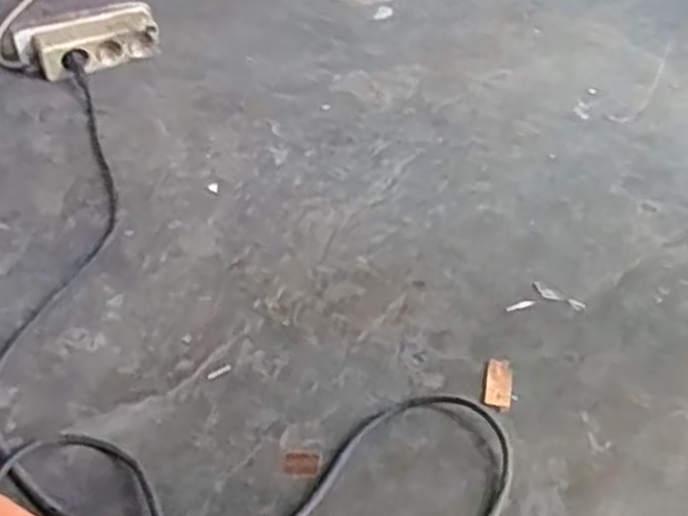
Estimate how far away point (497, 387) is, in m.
0.69
